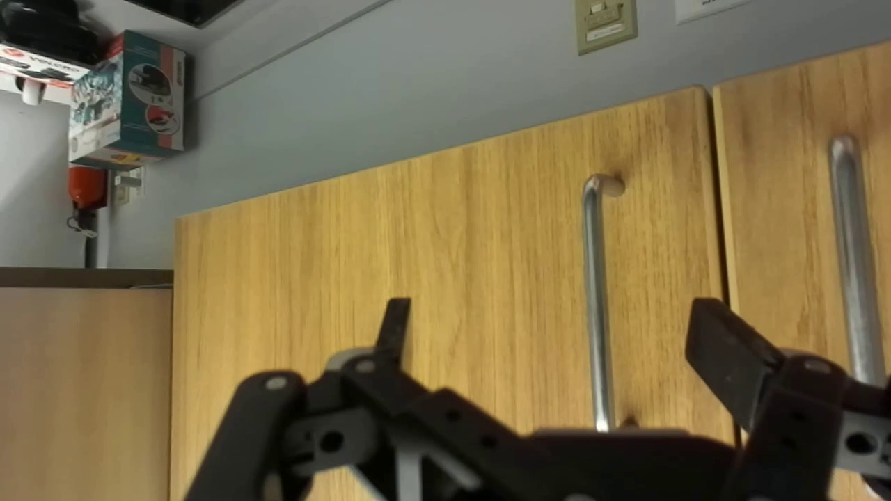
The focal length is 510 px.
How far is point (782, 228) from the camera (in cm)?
19.0
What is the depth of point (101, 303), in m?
0.440
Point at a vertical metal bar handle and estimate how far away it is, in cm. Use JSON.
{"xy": [601, 186], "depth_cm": 20.7}
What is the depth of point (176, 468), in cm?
46.5
